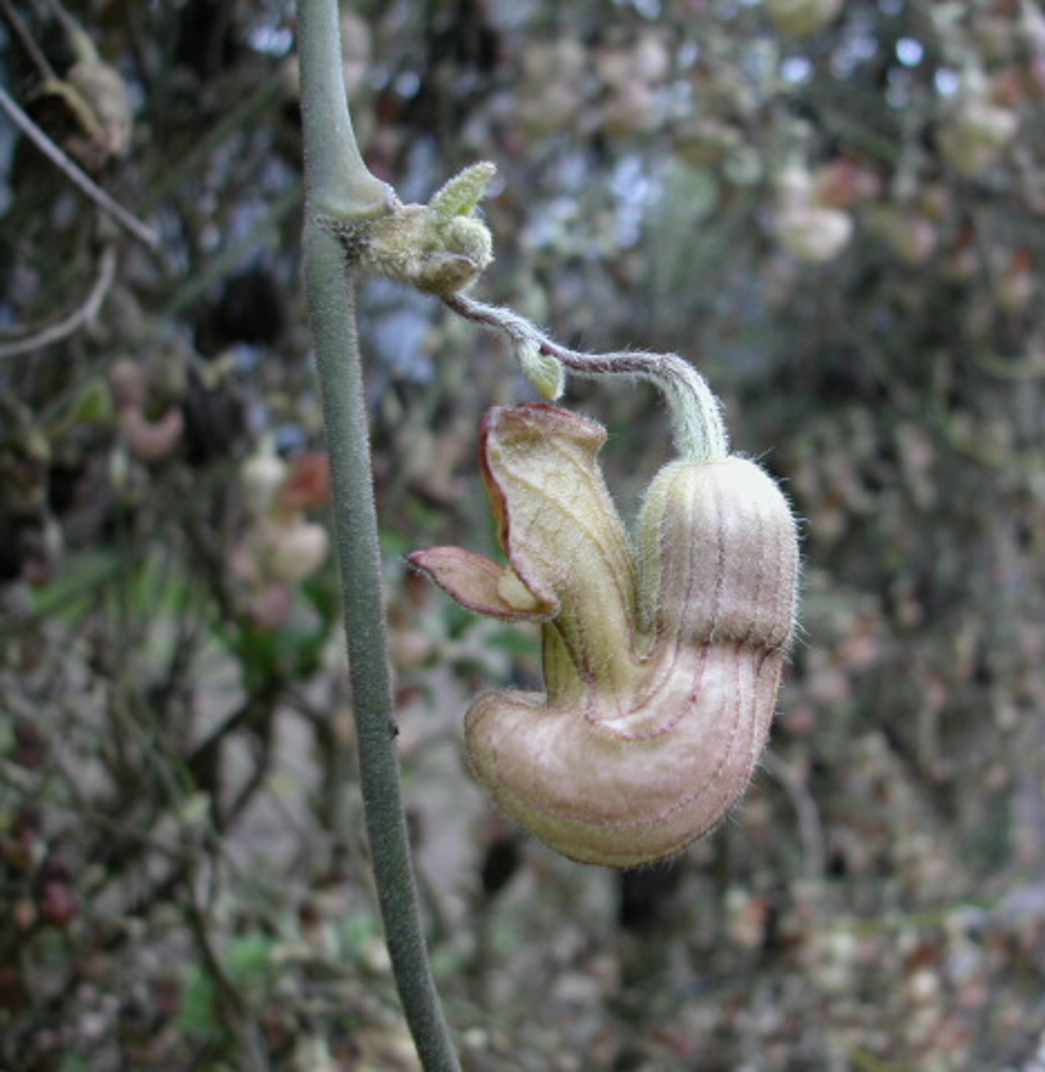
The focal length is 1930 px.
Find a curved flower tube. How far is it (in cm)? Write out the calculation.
Position in the image: (626, 637)
Edge pixels: (599, 427), (644, 860)
Size in the image = sqrt((644 - 599)^2 + (860 - 427)^2) = 435 px
Actual size: about 3.2 cm
Distance = focal length * actual size / size in the image = 1930 * 3.2 / 435 = 14.2 cm
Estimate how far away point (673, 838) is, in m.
0.137
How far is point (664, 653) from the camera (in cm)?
14.4
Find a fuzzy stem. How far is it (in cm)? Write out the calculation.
Position in the image: (626, 362)
Edge pixels: (445, 298), (724, 427)
Size in the image = sqrt((724 - 445)^2 + (427 - 298)^2) = 307 px
Actual size: about 2.3 cm
Distance = focal length * actual size / size in the image = 1930 * 2.3 / 307 = 14.5 cm
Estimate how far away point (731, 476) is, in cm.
14.4
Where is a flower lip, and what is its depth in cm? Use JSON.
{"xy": [521, 429], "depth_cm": 14.3}
